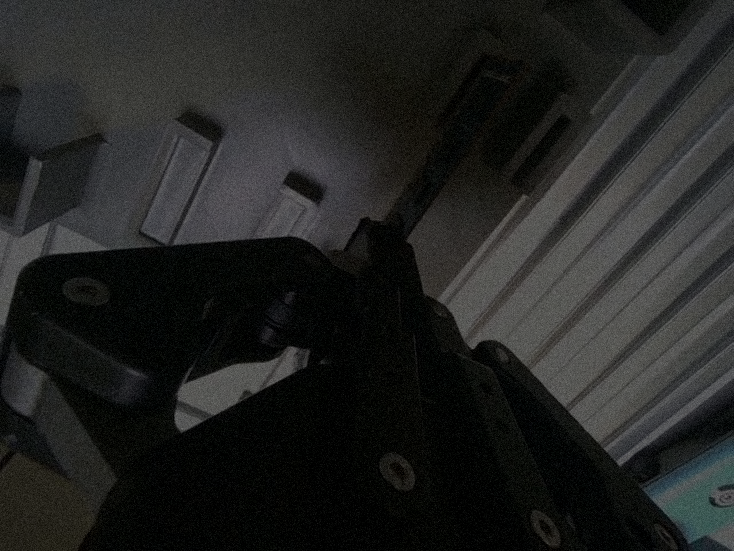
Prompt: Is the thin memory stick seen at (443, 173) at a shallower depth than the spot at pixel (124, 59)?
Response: yes

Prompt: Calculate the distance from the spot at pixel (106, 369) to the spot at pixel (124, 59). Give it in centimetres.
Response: approximately 15.1 cm

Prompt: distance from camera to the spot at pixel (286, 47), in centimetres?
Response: approximately 16.8 cm

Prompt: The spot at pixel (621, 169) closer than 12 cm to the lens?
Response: no

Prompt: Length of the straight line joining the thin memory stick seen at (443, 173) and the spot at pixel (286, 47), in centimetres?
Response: approximately 8.0 cm

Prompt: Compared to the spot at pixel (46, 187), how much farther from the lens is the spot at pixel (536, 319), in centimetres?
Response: approximately 7.2 cm

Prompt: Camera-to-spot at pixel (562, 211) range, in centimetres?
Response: approximately 20.5 cm

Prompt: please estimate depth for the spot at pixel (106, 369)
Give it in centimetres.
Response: approximately 6.5 cm

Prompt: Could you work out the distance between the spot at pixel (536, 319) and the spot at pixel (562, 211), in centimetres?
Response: approximately 5.8 cm

